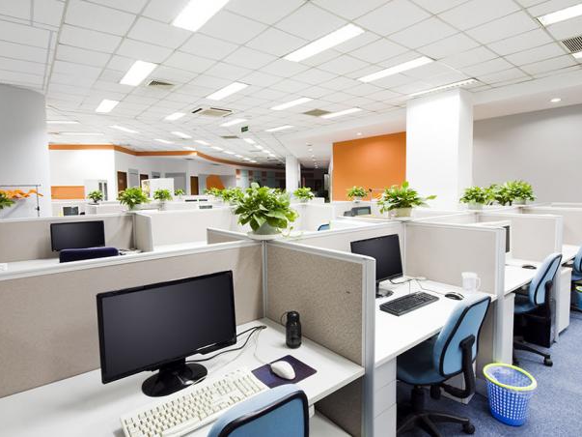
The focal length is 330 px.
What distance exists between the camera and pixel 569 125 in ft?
18.6

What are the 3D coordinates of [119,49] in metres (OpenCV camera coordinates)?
(-1.80, -1.77, 3.50)

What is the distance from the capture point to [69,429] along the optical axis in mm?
934

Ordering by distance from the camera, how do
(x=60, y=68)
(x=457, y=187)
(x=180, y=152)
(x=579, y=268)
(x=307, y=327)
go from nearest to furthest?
1. (x=307, y=327)
2. (x=579, y=268)
3. (x=60, y=68)
4. (x=457, y=187)
5. (x=180, y=152)

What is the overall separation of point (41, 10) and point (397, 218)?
3275 mm

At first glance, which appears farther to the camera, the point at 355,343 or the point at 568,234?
the point at 568,234

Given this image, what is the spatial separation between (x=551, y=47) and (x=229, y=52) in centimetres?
353

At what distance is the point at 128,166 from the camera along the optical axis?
40.8ft

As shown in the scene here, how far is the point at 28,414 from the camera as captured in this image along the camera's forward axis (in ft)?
3.28

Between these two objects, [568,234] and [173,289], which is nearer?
[173,289]

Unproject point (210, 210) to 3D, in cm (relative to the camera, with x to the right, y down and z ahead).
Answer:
(-99, -10, 413)

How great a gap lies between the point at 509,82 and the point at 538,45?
1419 millimetres

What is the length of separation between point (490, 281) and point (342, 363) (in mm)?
1301

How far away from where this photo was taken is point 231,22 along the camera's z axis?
298 centimetres

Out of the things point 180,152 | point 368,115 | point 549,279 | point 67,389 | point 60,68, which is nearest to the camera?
point 67,389

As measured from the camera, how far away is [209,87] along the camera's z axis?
193 inches

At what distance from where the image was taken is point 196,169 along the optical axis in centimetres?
1550

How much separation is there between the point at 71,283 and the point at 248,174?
18599 mm

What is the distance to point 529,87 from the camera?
4829mm

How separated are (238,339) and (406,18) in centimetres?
302

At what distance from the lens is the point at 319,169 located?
70.3ft

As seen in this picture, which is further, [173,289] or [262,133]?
[262,133]

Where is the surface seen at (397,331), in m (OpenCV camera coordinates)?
(0.50, 0.53, 1.56)
